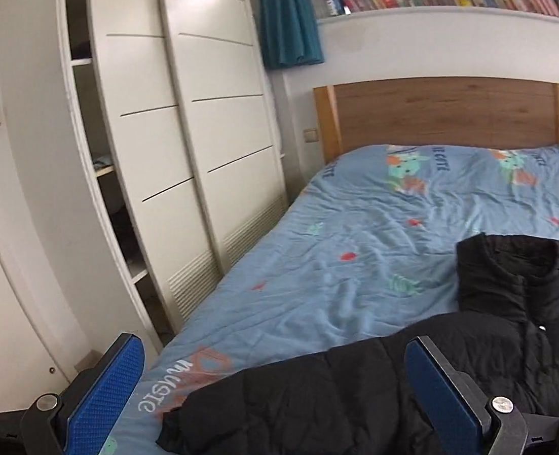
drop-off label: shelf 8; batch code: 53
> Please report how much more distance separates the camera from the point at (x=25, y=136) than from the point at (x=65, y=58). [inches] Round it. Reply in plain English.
Around 7 inches deeper.
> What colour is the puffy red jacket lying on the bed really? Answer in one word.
Black
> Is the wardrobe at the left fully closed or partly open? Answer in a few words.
Partly open
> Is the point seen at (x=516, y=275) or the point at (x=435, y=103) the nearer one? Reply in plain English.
The closer one is the point seen at (x=516, y=275).
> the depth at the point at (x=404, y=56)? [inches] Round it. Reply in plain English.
It's about 59 inches away.
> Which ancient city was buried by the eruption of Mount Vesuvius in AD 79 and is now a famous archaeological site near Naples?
Pompeii was buried by the eruption of Mount Vesuvius in AD 79.
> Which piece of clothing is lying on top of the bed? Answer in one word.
Jacket
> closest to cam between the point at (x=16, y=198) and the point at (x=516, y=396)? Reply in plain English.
The point at (x=516, y=396) is closer to the camera.
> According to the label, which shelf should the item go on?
The item should go on shelf 8.
